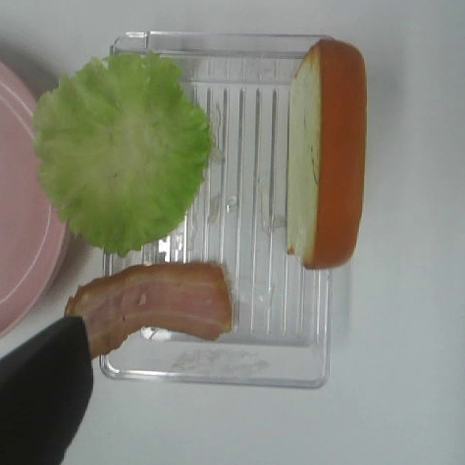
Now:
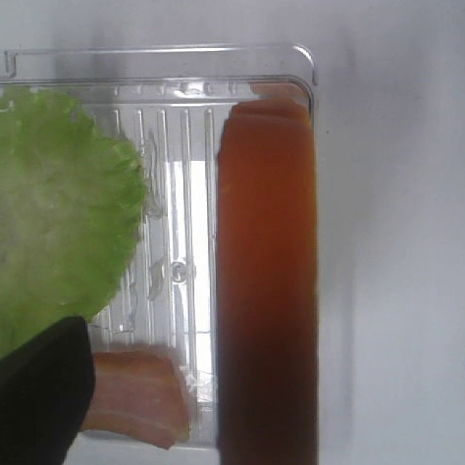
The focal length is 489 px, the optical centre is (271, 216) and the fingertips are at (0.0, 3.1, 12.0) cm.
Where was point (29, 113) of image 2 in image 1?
[156, 72]
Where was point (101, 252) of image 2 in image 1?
[177, 186]
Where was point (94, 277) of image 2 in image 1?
[171, 204]
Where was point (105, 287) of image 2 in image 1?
[177, 214]
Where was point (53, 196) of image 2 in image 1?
[154, 138]
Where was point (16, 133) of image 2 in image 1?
[145, 85]
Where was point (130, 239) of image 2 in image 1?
[197, 180]
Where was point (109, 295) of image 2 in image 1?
[179, 220]
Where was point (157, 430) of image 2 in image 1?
[207, 325]
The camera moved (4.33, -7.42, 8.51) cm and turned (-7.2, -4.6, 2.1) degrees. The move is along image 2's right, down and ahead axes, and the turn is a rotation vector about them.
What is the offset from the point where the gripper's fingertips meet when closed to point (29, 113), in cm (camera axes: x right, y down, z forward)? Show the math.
Match in image 1: (156, 72)
Lens distortion: small
Without the rotation = (156, 72) rotated by (7.2, 4.6, -2.1) degrees = (186, 9)
Disparity in x = 186 − 29 = 157 px
Pixels from centre = 186 − 271 = -85 px
Depth = (focal length × move right − pixels from centre × move ahead) ÷ disparity = (489 × 4.33 − (-85) × 8.51) ÷ 157 = (2117.37 − (-723.35)) ÷ 157 = 2840.72 ÷ 157 = 18.1 cm
Right of the camera ≈ -8.8 cm
Down from the camera ≈ -3.8 cm
Offset = (right, down, depth) − fingertips = (-8.8, -3.8, 18.1) − (0.0, 3.1, 12.0) = (-8.8, -6.9, 6.1) cm
Would closing now pinch that exact spot? no
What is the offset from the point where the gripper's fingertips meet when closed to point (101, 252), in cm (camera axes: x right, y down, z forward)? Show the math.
Match in image 1: (177, 186)
Lens distortion: small
Without the rotation = (177, 186) rotated by (7.2, 4.6, -2.1) degrees = (214, 127)
Disparity in y = 127 − 252 = -125 px
Pixels from centre = 127 − 216 = -89 px
Depth = (focal length × move down − pixels from centre × move ahead) ÷ disparity = (489 × (-7.42) − (-89) × 8.51) ÷ (-125) = (-3628.38 − (-757.39)) ÷ (-125) = -2870.99 ÷ (-125) = 23.0 cm
Right of the camera = (x − centre x) × depth ÷ focal length = (101 − 271) × 23.0 ÷ 489 = -8.0 cm
Down from the camera = (y − centre y) × depth ÷ focal length = (252 − 216) × 23.0 ÷ 489 = 1.7 cm
Offset = (right, down, depth) − fingertips = (-8.0, 1.7, 23.0) − (0.0, 3.1, 12.0) = (-8.0, -1.4, 11.0) cm
Would closing now pinch that exact spot? no
